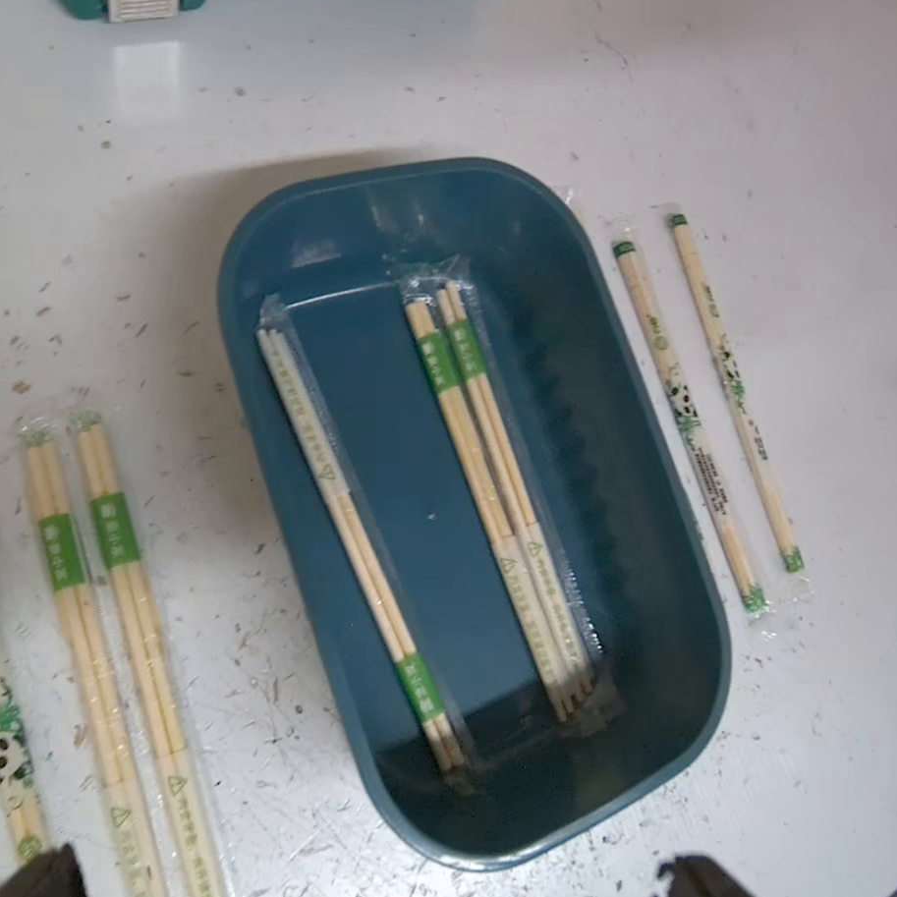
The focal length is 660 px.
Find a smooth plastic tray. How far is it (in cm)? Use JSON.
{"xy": [320, 242], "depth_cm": 27.7}
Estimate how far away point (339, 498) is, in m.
0.292
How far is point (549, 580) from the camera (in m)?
0.313
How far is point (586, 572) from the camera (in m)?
0.319
